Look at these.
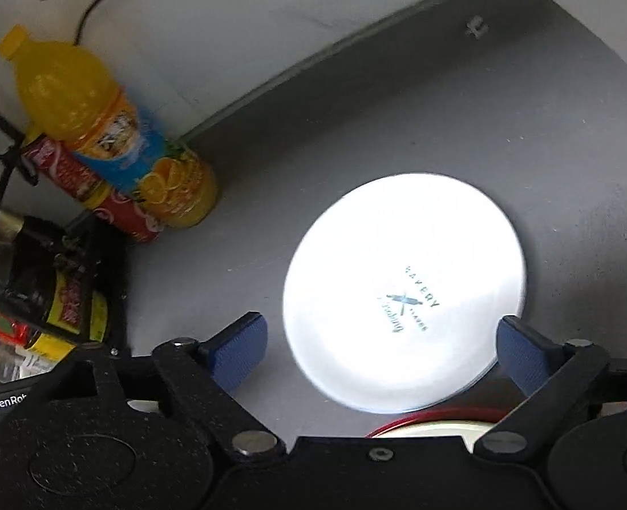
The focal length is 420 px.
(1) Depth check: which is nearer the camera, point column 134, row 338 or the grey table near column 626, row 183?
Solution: the grey table near column 626, row 183
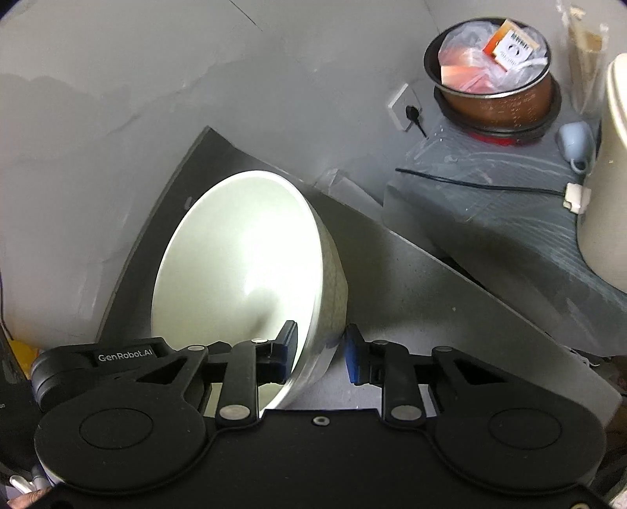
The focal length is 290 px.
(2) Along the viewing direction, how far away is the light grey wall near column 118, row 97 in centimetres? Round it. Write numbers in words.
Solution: twenty-six centimetres
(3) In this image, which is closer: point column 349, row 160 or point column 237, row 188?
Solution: point column 237, row 188
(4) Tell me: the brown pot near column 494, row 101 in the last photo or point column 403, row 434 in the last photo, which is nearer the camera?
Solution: point column 403, row 434 in the last photo
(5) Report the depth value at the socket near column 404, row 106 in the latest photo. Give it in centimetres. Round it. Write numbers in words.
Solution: fifty-six centimetres
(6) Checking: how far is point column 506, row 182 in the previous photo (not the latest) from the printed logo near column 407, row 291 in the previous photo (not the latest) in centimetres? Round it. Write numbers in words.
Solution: eleven centimetres
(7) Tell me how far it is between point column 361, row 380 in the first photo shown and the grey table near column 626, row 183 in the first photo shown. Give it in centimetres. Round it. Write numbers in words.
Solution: twenty-four centimetres
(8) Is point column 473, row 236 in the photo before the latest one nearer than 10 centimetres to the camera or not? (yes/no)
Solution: no
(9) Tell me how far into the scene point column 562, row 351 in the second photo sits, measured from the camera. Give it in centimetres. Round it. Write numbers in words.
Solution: eleven centimetres
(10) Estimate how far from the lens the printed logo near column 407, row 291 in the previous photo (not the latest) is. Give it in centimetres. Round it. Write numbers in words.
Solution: thirty centimetres
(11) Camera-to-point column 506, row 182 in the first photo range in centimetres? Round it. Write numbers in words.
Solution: twenty-nine centimetres
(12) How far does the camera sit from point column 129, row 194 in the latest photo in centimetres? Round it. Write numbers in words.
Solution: thirty-three centimetres
